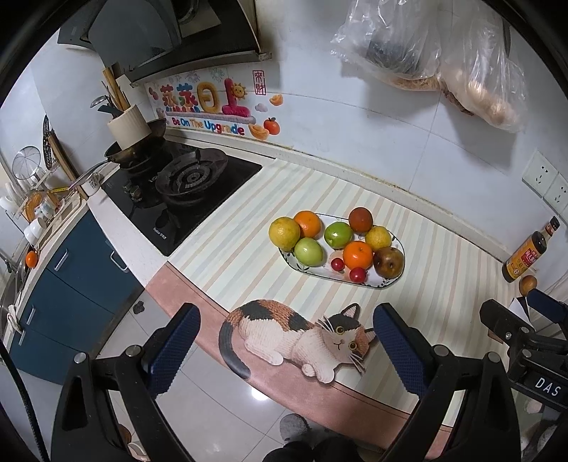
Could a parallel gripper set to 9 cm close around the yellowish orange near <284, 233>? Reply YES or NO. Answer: YES
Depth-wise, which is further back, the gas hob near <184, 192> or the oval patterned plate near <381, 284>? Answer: Looks like the gas hob.
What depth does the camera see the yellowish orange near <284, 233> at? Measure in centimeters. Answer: 41.3 cm, roughly.
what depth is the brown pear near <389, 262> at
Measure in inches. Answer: Its depth is about 14.7 in.
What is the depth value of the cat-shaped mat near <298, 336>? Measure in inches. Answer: The depth is 14.7 in.
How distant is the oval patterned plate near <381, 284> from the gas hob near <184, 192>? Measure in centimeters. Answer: About 53.6 cm, straight-line.
